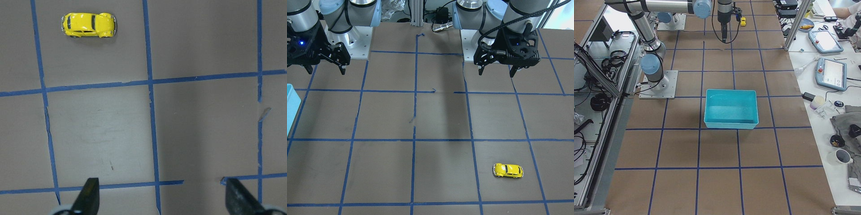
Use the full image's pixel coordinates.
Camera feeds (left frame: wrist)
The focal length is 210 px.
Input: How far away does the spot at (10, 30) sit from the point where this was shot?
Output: About 17.9 inches.
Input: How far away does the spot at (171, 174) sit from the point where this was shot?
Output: About 19.3 inches.
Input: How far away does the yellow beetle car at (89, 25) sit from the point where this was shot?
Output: About 16.6 inches.
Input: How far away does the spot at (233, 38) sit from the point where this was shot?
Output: About 17.7 inches.
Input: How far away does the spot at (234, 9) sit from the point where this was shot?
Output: About 17.4 inches.
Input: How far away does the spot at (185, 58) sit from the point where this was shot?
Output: About 18.0 inches.
